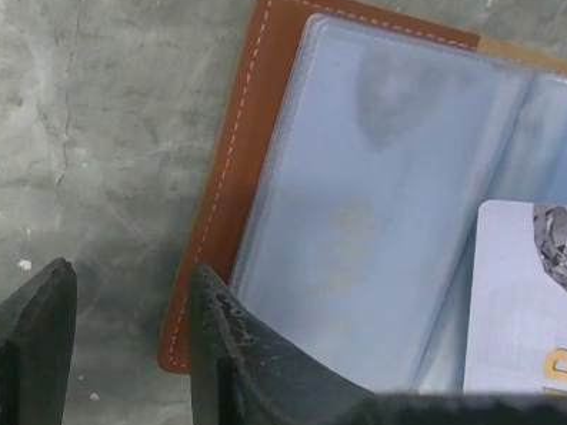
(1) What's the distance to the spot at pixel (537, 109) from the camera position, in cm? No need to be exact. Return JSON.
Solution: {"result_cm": 17}
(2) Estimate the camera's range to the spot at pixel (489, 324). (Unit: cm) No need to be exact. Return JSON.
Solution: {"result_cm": 17}
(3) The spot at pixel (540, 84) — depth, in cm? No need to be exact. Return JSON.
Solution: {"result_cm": 17}
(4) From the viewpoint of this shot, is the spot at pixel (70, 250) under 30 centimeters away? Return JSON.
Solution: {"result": true}
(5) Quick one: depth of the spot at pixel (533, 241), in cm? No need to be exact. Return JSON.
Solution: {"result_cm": 17}
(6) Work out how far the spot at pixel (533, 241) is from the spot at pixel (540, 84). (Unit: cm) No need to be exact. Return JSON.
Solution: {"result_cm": 4}
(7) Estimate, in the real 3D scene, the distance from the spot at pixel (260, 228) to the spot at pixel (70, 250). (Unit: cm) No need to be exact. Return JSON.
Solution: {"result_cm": 5}
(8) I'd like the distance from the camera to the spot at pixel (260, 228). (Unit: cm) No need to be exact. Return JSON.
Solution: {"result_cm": 16}
